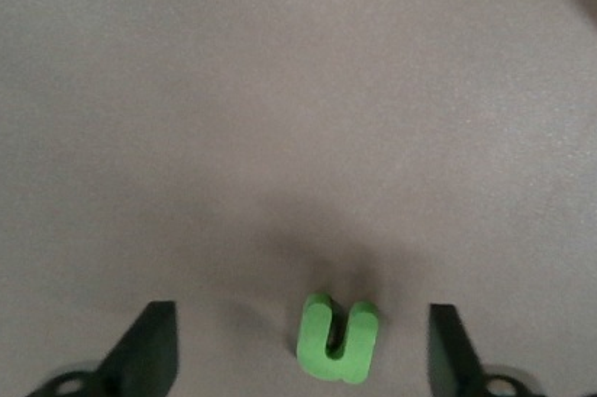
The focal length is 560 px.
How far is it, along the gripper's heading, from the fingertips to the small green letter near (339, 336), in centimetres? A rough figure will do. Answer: 1
